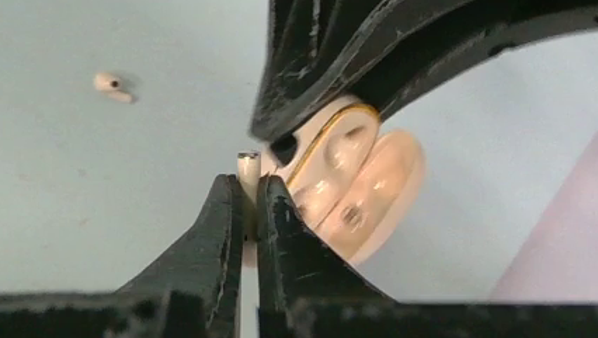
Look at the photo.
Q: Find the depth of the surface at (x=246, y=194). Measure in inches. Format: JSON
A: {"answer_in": 5.1}
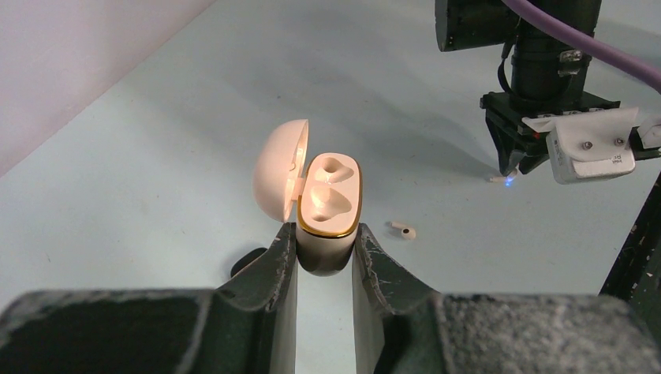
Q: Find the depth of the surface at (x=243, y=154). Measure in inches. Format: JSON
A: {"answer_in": 18.3}
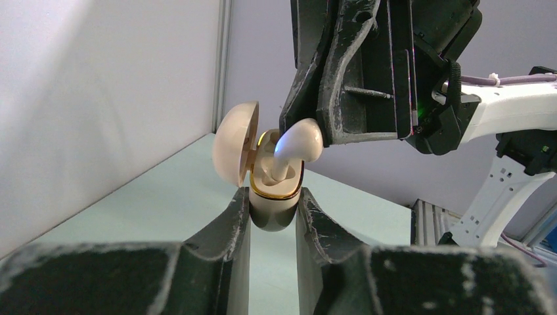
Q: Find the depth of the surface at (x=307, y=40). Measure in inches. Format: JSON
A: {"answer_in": 6.2}
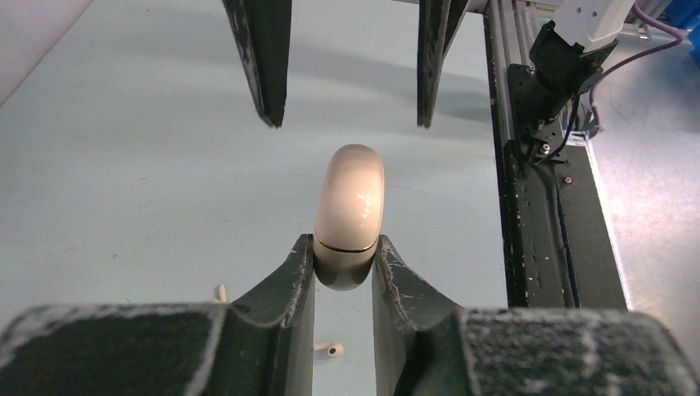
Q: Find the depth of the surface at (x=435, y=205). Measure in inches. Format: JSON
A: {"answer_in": 18.5}
